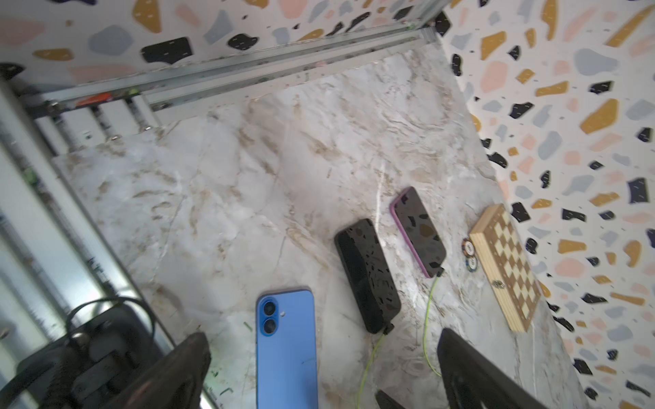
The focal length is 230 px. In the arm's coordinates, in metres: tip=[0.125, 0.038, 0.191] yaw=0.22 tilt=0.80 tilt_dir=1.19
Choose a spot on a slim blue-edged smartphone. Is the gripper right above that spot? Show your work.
Slim blue-edged smartphone: pixel (287, 382)
Where the gripper would land: (239, 288)
Offset right in the image ≈ 0.056 m
Offset up in the image ≈ -0.099 m
Image right, in the arm's axes = (cos(yaw), sin(yaw)) = (cos(0.22), sin(0.22)) = (0.976, 0.218)
Image up, in the arm's axes = (-sin(yaw), cos(yaw)) = (-0.218, 0.976)
Move = offset right × image right + offset up × image up = 0.056 × (0.976, 0.218) + (-0.099) × (-0.218, 0.976) = (0.076, -0.084) m
Goal = tip + move = (0.125, 0.038) + (0.076, -0.084) = (0.201, -0.046) m
Length of the move = √(0.076² + (-0.084)²) = 0.113 m
Lined up (within 0.02 m)? 0.113 ≥ 0.02, so no
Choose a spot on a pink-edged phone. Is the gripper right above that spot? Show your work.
Pink-edged phone: pixel (412, 220)
Where the gripper would land: (239, 288)
Offset right in the image ≈ 0.275 m
Offset up in the image ≈ 0.085 m
Image right, in the arm's axes = (cos(yaw), sin(yaw)) = (cos(0.22), sin(0.22)) = (0.976, 0.218)
Image up, in the arm's axes = (-sin(yaw), cos(yaw)) = (-0.218, 0.976)
Move = offset right × image right + offset up × image up = 0.275 × (0.976, 0.218) + 0.085 × (-0.218, 0.976) = (0.250, 0.143) m
Goal = tip + move = (0.125, 0.038) + (0.250, 0.143) = (0.375, 0.181) m
Length of the move = √(0.250² + 0.143²) = 0.288 m
Lined up (within 0.02 m)? 0.288 ≥ 0.02, so no
